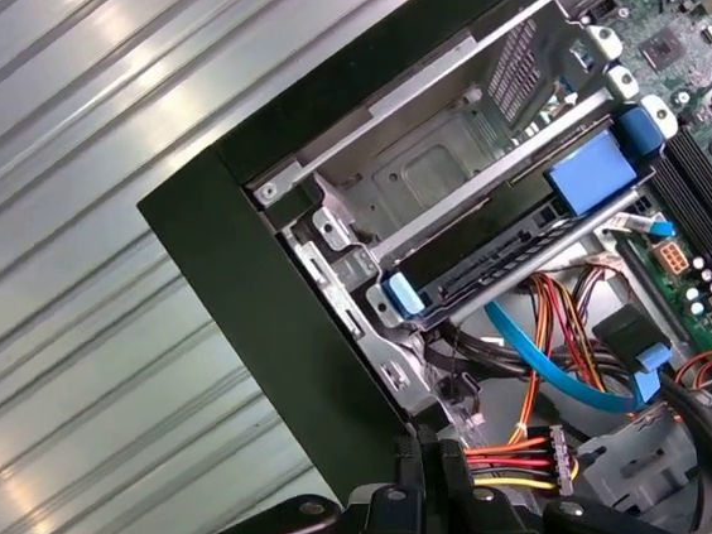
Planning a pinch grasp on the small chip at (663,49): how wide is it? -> Close to 2.3 cm.
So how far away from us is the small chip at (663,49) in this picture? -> It's about 32.1 cm away.
